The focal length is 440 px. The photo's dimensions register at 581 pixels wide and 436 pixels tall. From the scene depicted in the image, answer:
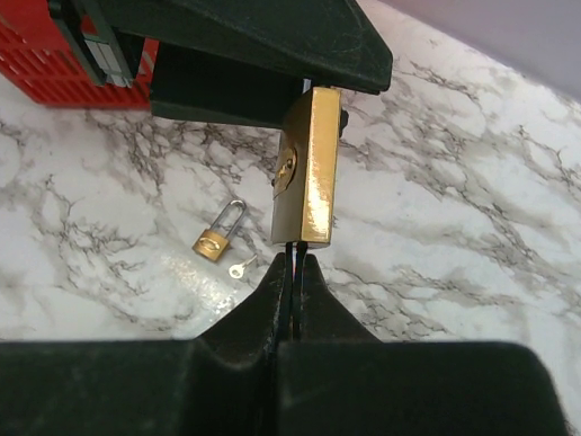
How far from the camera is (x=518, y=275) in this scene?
0.437 m

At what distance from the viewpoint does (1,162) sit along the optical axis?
545mm

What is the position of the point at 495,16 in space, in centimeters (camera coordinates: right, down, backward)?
(26.3, -25.8, -54.2)

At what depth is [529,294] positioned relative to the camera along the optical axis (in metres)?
0.428

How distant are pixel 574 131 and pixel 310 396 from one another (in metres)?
0.602

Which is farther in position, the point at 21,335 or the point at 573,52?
the point at 573,52

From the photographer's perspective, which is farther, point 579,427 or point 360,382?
point 579,427

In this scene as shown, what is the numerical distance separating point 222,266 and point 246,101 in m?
0.314

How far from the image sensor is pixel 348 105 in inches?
21.65

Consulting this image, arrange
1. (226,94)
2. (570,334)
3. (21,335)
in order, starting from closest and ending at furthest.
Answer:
(226,94), (570,334), (21,335)

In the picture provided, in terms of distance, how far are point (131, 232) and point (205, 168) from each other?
4.29 inches

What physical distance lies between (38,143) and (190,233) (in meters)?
0.240

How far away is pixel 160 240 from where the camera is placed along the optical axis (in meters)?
0.483

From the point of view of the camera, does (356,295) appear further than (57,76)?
No

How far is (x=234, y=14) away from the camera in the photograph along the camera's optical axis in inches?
4.56

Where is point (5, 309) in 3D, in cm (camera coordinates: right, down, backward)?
(-28.8, 9.2, -46.0)

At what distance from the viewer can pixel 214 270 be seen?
0.463 metres

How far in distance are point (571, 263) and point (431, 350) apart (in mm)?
494

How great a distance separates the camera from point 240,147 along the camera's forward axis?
532 mm

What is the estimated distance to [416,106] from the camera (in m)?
0.543

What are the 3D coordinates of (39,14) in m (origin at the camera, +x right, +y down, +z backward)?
(-0.235, -0.192, -0.420)

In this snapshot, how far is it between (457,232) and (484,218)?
3.6cm

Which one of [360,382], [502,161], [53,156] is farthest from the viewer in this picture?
[53,156]
